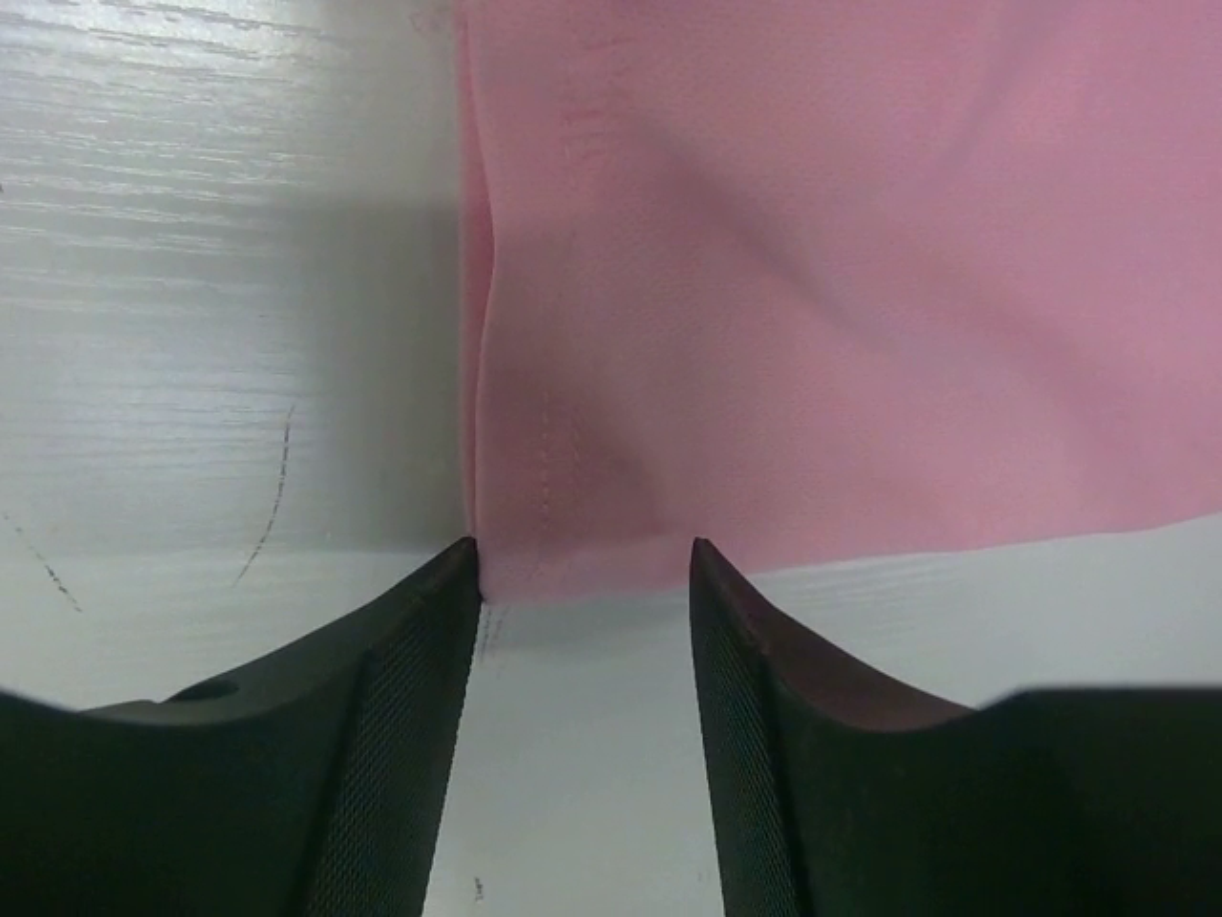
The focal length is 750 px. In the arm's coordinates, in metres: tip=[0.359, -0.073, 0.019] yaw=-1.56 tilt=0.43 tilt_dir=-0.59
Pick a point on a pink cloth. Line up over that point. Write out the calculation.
Pink cloth: at (842, 277)
Spot straight below the gripper: (574, 532)
Offset right in the image: about 0.053 m
Offset up in the image: about 0.049 m
Image right, in the arm's axes = (cos(yaw), sin(yaw)) = (cos(-1.56), sin(-1.56)) = (0.011, -1.000)
Image up, in the arm's axes = (-sin(yaw), cos(yaw)) = (1.000, 0.011)
Move = offset right * image right + offset up * image up = 0.053 * (0.011, -1.000) + 0.049 * (1.000, 0.011) = (0.050, -0.052) m
Target = tip + move = (0.359, -0.073) + (0.050, -0.052) = (0.409, -0.125) m
Distance to move = sqrt(0.050^2 + (-0.052)^2) = 0.072 m
Lined up before the move (within 0.02 m)? 0.072 >= 0.02, so no
